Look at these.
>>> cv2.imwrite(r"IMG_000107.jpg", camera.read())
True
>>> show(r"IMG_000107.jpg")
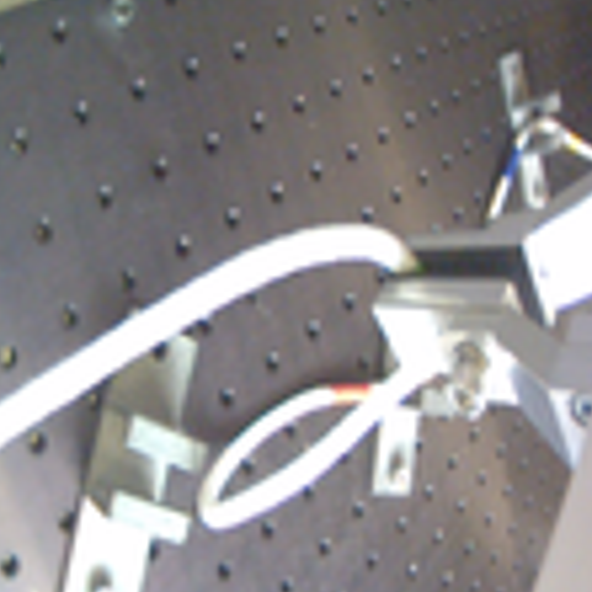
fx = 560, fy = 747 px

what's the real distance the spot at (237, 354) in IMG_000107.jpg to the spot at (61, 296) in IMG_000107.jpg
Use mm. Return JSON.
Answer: {"estimate_mm": 74}
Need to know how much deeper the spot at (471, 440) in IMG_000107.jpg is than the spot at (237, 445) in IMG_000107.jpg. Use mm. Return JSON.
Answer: {"estimate_mm": 114}
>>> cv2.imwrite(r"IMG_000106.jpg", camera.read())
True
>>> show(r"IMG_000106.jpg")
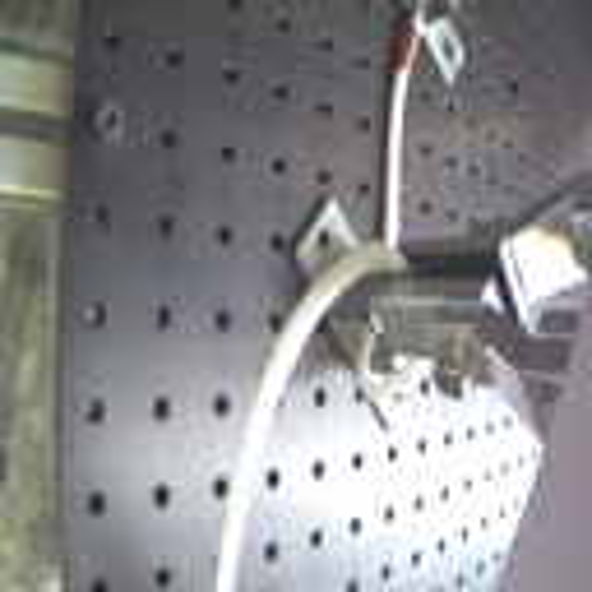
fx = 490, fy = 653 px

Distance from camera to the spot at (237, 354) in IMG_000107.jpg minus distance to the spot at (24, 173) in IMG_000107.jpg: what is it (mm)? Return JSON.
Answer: {"estimate_mm": 52}
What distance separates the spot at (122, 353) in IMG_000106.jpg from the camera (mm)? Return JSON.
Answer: {"estimate_mm": 158}
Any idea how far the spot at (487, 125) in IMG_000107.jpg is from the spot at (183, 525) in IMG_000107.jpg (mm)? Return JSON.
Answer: {"estimate_mm": 275}
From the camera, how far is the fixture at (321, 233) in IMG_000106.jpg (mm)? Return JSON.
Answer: {"estimate_mm": 210}
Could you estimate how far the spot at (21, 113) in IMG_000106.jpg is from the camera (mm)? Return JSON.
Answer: {"estimate_mm": 148}
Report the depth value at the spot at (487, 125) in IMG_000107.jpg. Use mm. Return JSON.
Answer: {"estimate_mm": 348}
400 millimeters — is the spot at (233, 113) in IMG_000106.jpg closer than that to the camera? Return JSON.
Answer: {"estimate": true}
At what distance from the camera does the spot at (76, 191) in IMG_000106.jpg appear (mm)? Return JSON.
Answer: {"estimate_mm": 149}
